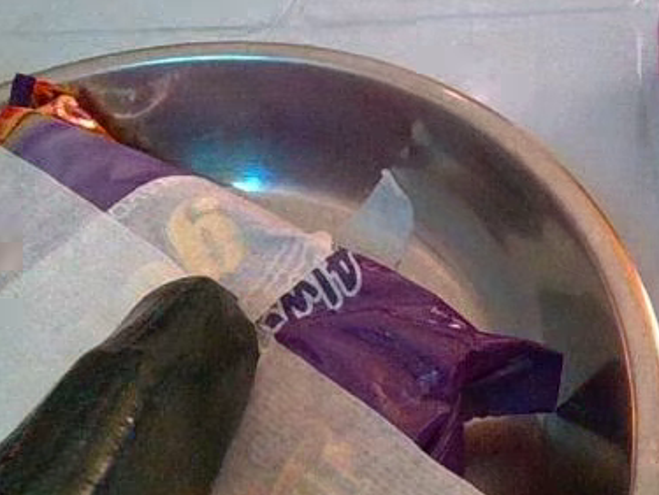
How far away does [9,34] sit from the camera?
10.07 inches

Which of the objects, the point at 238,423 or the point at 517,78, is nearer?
the point at 238,423

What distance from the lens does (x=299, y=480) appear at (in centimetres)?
9.3

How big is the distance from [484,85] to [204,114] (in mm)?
80

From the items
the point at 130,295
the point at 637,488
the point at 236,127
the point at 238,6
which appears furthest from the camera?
the point at 238,6

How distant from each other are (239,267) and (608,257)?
0.062m

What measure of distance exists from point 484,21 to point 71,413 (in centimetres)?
18.9

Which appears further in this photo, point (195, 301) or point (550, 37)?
point (550, 37)

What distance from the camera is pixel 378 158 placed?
160mm

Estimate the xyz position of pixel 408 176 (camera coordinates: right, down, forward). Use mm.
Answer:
(17, -15, 155)

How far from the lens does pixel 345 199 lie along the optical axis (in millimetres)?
166

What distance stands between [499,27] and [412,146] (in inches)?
3.43

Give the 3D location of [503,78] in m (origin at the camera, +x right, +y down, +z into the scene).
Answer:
(0.050, -0.048, 0.202)

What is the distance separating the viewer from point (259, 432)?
0.099 metres

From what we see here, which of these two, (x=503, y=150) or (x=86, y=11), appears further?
(x=86, y=11)

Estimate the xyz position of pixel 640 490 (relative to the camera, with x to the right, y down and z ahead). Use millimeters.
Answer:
(36, 28, 78)

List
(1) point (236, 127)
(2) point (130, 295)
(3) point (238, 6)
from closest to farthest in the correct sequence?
(2) point (130, 295) → (1) point (236, 127) → (3) point (238, 6)

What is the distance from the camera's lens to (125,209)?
0.474 feet

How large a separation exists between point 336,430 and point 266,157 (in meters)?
0.087

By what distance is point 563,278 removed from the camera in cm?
11.8

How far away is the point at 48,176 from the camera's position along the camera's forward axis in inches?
6.06

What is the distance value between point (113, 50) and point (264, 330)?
0.158 metres

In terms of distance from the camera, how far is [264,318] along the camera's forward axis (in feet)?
0.381
